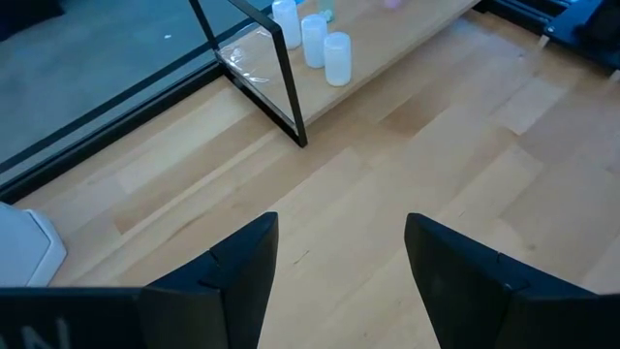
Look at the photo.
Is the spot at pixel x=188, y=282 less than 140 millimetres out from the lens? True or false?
True

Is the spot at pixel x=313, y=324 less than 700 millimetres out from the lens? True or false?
True

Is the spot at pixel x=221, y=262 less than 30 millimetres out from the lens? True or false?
False

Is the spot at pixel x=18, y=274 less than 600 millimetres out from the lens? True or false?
True

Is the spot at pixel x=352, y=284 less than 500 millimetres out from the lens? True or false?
True

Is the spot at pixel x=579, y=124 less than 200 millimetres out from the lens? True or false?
False

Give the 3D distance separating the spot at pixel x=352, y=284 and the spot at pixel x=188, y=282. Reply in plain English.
About 294 millimetres.

